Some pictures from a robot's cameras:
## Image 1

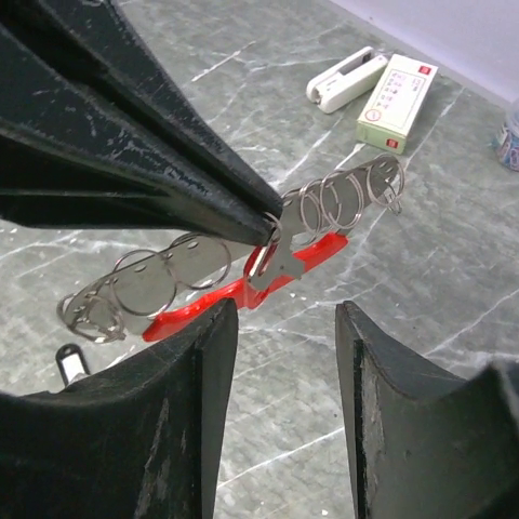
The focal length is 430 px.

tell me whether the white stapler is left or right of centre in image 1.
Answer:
Right
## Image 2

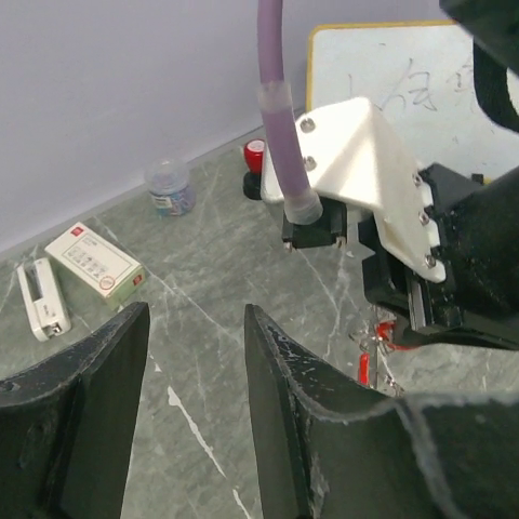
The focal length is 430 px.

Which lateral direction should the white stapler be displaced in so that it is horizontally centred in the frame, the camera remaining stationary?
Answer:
Right
